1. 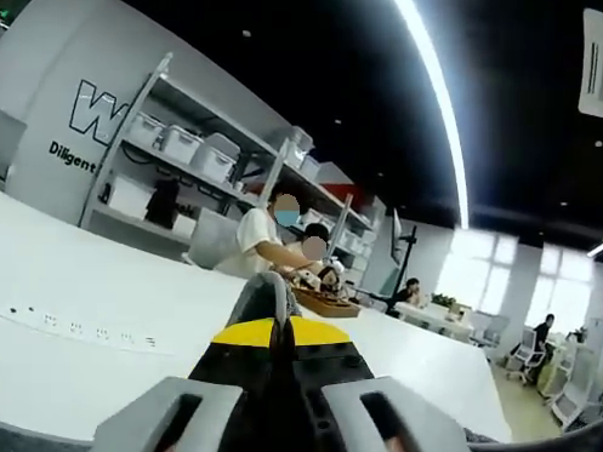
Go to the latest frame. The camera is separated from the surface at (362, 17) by 1.53 m.
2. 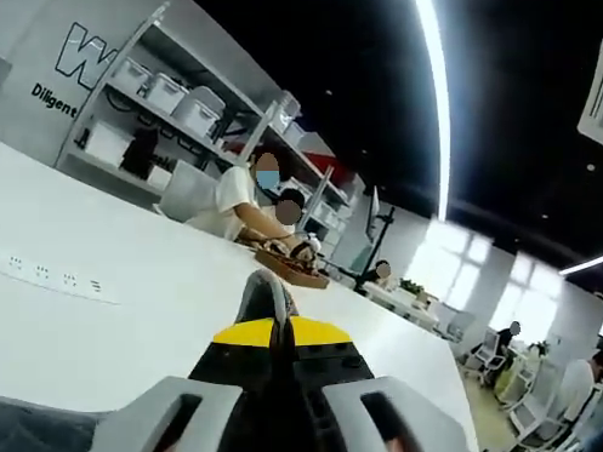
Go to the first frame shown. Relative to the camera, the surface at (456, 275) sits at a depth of 4.70 m.
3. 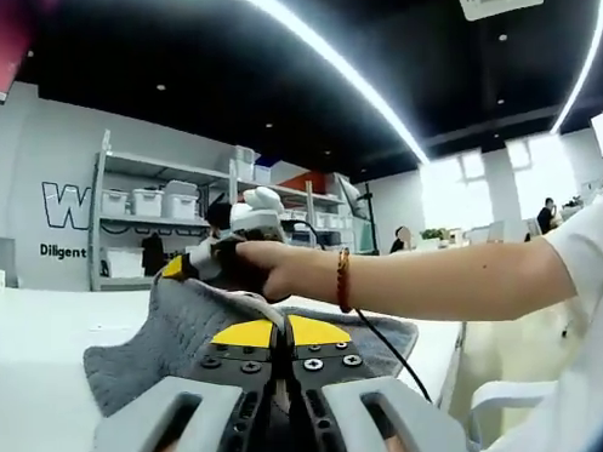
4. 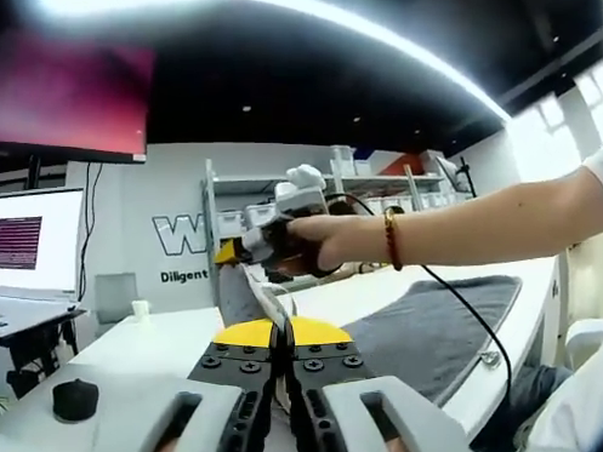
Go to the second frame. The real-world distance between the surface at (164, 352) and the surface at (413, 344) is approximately 0.98 m.
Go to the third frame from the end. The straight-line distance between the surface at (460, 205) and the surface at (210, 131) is 4.56 m.
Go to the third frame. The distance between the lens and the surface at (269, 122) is 3.38 m.
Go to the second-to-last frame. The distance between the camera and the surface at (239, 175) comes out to 2.99 m.
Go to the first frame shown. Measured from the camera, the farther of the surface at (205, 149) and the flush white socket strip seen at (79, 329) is the surface at (205, 149).
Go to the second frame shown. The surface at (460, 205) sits 4.35 m from the camera.
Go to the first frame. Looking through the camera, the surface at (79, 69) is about 1.31 m away.
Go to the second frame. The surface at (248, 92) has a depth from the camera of 2.83 m.
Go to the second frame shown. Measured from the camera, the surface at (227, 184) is 1.25 m away.
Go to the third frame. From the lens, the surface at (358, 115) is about 3.51 m away.
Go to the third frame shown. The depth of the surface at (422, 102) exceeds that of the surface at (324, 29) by 1.31 m.
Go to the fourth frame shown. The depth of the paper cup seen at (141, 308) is 0.81 m.
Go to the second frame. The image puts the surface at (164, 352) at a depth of 0.24 m.
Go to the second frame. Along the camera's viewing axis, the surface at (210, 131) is 2.66 m out.
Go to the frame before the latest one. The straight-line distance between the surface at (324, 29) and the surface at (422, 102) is 2.08 m.
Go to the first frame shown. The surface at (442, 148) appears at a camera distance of 2.94 m.
